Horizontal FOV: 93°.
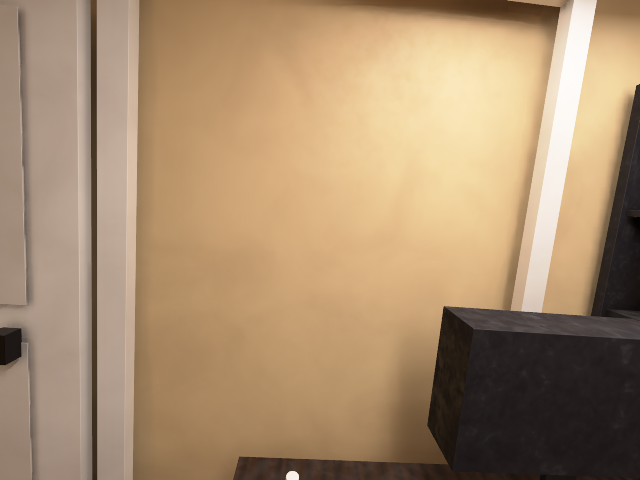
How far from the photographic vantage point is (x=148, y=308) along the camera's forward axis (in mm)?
1226

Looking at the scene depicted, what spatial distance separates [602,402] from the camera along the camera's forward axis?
80.9 centimetres

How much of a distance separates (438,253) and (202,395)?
3.775ft

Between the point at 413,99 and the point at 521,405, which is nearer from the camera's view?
the point at 521,405

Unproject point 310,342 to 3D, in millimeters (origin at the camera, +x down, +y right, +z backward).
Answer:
(429, -40, -1276)

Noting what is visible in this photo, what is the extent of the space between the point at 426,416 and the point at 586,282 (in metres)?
0.90

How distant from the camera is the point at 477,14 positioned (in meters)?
1.15

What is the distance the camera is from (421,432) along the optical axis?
1.35 metres

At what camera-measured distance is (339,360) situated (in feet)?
4.24

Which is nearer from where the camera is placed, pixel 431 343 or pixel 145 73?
pixel 145 73

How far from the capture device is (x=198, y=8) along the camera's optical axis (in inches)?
43.35

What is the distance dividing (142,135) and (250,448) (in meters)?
1.36

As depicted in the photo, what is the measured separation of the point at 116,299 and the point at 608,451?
1.57 m

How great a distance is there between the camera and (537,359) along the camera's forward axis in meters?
0.79

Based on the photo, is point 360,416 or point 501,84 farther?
point 360,416

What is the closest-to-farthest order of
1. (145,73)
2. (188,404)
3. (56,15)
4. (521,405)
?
(521,405), (56,15), (145,73), (188,404)

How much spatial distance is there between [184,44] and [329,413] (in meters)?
1.57

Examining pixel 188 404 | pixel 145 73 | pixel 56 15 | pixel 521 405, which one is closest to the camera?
pixel 521 405

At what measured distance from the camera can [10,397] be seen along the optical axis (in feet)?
3.43

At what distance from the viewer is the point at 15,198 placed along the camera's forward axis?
967 mm

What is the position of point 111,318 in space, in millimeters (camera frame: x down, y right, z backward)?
(279, -741, -1083)

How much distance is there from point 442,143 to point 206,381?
1.37 m

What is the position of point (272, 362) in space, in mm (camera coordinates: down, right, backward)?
(514, -199, -1279)
